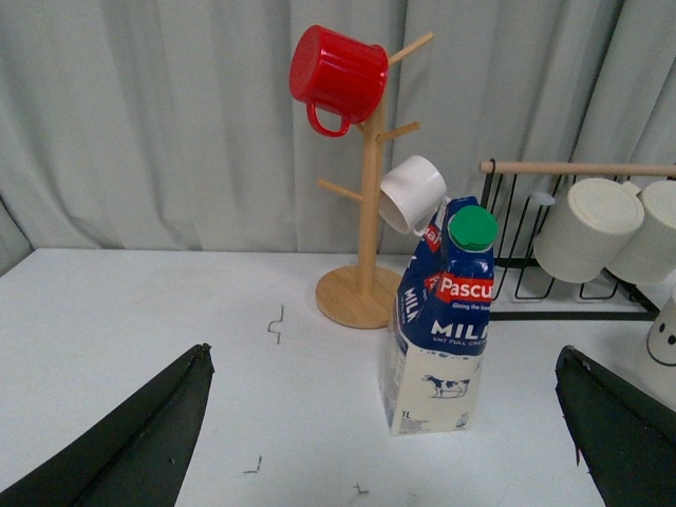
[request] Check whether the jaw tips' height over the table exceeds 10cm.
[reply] Yes.
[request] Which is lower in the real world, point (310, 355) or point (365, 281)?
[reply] Point (310, 355).
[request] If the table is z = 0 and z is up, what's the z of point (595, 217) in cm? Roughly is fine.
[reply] 15cm.
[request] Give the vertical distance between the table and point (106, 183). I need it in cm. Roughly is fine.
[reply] 12cm.
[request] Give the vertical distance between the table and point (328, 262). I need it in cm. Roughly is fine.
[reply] 0cm.
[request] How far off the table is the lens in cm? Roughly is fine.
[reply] 32cm.
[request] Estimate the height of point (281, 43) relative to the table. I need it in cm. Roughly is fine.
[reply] 29cm.
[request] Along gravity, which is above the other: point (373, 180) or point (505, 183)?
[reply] Point (373, 180).
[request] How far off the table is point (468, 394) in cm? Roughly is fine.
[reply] 6cm.
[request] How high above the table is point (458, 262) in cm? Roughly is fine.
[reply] 18cm.
